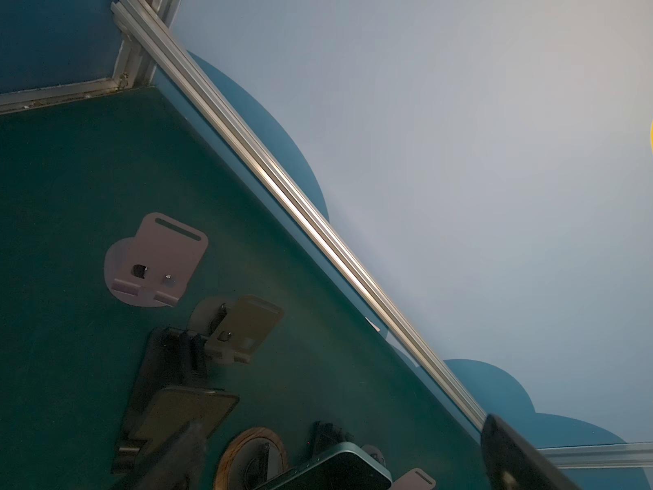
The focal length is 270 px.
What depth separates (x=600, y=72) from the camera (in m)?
0.299

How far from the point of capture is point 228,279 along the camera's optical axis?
0.402 meters

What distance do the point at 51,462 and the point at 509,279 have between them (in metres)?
0.596

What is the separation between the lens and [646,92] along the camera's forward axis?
11.55 inches

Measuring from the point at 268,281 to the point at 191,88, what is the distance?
0.910ft

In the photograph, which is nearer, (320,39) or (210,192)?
(320,39)

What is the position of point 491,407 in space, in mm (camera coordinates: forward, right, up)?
(626, 414, -379)

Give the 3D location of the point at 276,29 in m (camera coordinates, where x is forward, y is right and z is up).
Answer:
(0.395, -0.064, 0.264)

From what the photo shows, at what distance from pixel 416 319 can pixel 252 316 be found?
1.273 ft

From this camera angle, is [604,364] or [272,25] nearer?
[272,25]

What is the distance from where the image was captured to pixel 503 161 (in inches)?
14.57

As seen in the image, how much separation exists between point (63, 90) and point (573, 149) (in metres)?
0.645

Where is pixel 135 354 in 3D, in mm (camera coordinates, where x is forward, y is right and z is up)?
(289, -197, -107)

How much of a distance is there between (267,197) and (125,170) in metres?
0.208

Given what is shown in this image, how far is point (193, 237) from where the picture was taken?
28.8 cm

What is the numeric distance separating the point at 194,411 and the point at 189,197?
0.287 m

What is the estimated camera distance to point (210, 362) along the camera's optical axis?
33.4 cm

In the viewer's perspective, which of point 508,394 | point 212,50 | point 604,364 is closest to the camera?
point 212,50

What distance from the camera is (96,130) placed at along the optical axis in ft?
1.224

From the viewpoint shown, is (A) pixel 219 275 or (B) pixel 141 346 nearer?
(B) pixel 141 346

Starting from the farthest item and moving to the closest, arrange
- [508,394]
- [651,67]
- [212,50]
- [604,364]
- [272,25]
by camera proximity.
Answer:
[508,394]
[604,364]
[212,50]
[272,25]
[651,67]

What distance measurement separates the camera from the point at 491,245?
433mm

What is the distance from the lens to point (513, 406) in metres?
0.602
